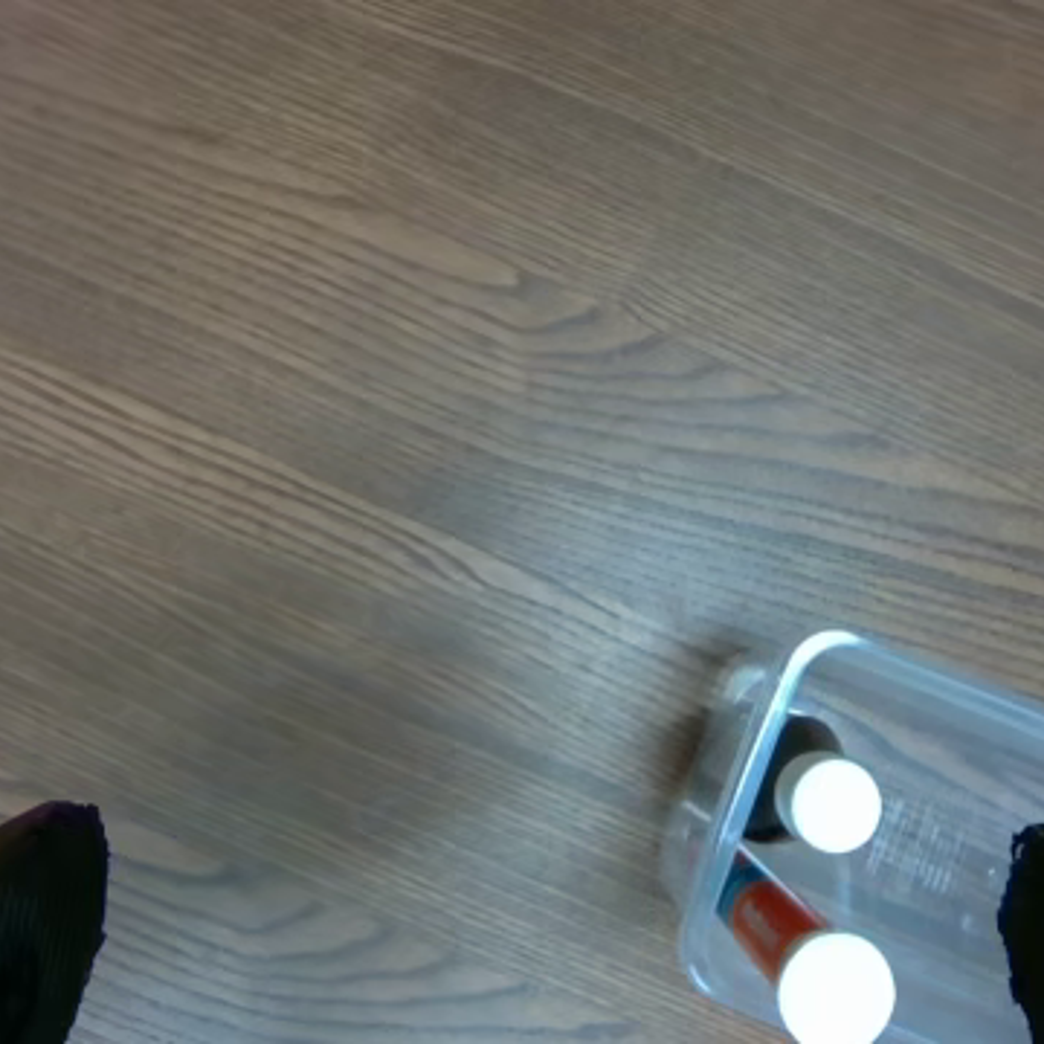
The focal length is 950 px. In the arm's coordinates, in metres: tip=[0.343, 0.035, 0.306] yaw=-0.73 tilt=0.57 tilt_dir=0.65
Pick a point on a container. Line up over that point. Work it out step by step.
Container: at (990, 767)
Where the gripper would land: (460, 679)
Error right in the picture ≈ 0.239 m
Error up in the picture ≈ -0.038 m
Picture right, in the arm's axes = (cos(yaw), sin(yaw)) = (cos(-0.73), sin(-0.73)) = (0.745, -0.667)
Picture up, in the arm's axes = (-sin(yaw), cos(yaw)) = (0.667, 0.745)
Move = error right × picture right + error up × picture up = 0.239 × (0.745, -0.667) + (-0.038) × (0.667, 0.745) = (0.153, -0.188) m
New position = tip + move = (0.343, 0.035) + (0.153, -0.188) = (0.496, -0.153) m
Distance to move = √(0.153² + (-0.188)²) = 0.242 m
Lined up already (within 0.02 m)? 0.242 ≥ 0.02, so no
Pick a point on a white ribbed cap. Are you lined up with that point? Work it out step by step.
White ribbed cap: at (833, 990)
Where the gripper would land: (460, 679)
Error right in the picture ≈ 0.106 m
Error up in the picture ≈ -0.081 m
Picture right, in the arm's axes = (cos(yaw), sin(yaw)) = (cos(-0.73), sin(-0.73)) = (0.745, -0.667)
Picture up, in the arm's axes = (-sin(yaw), cos(yaw)) = (0.667, 0.745)
Move = error right × picture right + error up × picture up = 0.106 × (0.745, -0.667) + (-0.081) × (0.667, 0.745) = (0.025, -0.131) m
New position = tip + move = (0.343, 0.035) + (0.025, -0.131) = (0.368, -0.096) m
Distance to move = √(0.025² + (-0.131)²) = 0.133 m
Lined up (within 0.02 m)? 0.133 ≥ 0.02, so no
